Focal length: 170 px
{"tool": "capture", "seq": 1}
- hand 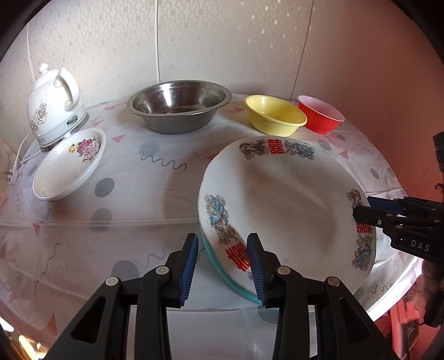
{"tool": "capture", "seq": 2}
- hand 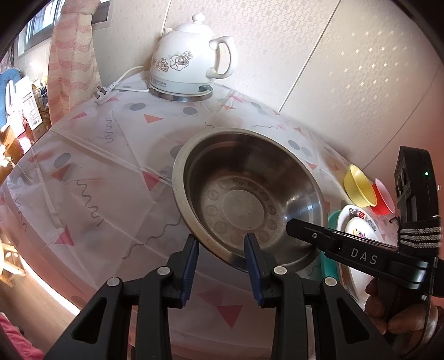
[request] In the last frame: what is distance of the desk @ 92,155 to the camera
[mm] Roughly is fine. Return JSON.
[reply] {"value_mm": 178}
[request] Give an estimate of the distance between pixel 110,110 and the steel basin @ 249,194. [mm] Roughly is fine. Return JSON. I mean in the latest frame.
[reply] {"value_mm": 283}
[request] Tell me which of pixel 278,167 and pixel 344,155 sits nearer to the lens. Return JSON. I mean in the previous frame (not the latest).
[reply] {"value": "pixel 278,167"}
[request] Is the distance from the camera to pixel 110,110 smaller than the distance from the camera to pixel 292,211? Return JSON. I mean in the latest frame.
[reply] {"value": false}
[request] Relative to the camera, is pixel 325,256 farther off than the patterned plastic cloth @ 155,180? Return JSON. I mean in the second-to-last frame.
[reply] {"value": false}
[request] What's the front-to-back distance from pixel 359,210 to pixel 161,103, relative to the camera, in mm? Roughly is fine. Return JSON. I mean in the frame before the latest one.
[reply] {"value_mm": 142}
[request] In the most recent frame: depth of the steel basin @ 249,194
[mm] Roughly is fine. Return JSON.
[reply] {"value_mm": 214}
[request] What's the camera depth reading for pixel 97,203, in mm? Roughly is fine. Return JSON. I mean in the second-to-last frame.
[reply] {"value_mm": 165}
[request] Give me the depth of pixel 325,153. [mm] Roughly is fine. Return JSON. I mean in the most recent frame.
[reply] {"value_mm": 375}
